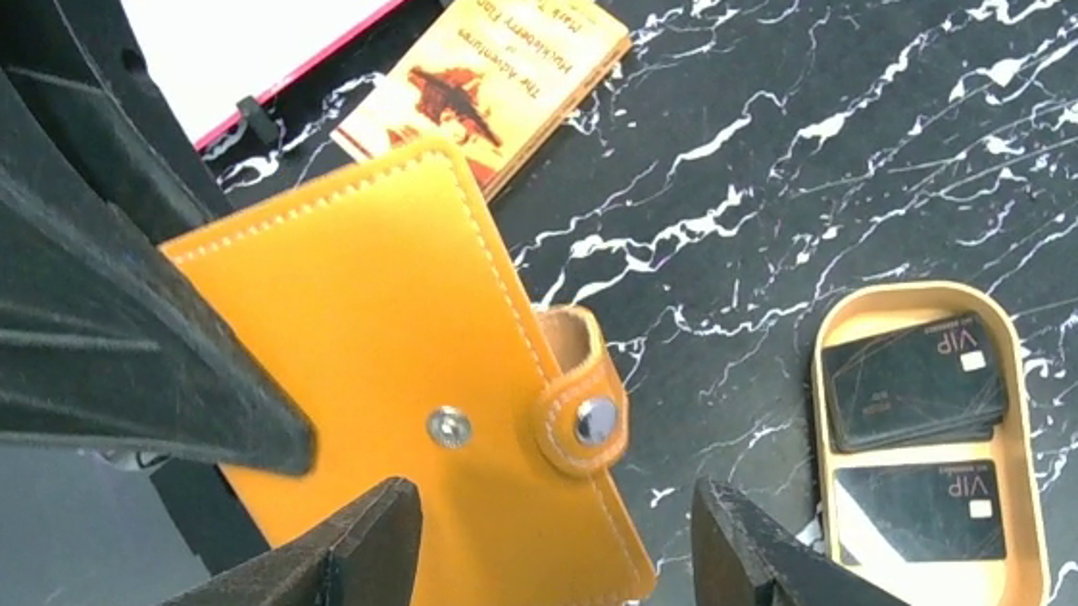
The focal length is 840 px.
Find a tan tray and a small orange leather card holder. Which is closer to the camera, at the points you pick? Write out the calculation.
Tan tray: pixel (984, 597), depth ~ 43.5 cm
Small orange leather card holder: pixel (458, 391), depth ~ 15.9 cm
Depths: 15.9 < 43.5
Answer: small orange leather card holder
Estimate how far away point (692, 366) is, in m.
0.494
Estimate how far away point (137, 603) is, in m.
0.527
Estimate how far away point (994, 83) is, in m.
0.495
